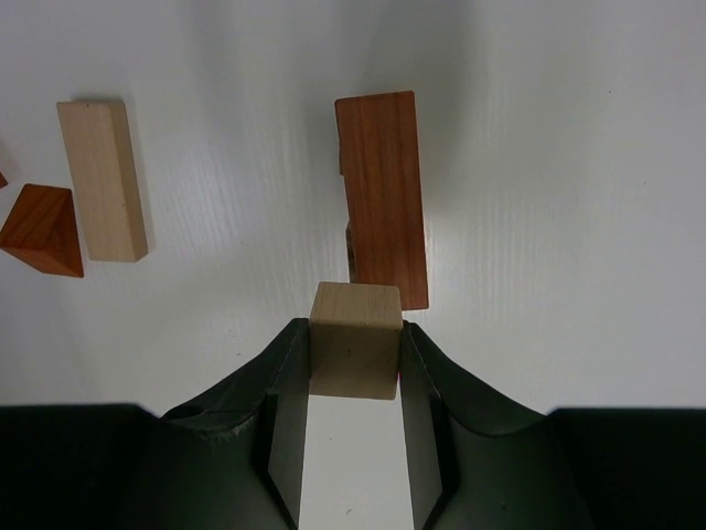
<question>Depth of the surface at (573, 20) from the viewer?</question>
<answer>8.1 inches.</answer>
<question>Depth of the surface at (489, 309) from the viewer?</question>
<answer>10.5 inches.</answer>
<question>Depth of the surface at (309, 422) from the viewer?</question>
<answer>12.2 inches.</answer>
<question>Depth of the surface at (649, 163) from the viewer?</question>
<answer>8.9 inches.</answer>
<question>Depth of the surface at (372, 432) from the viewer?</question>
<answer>12.2 inches.</answer>
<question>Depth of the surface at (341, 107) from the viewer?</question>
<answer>6.3 inches.</answer>
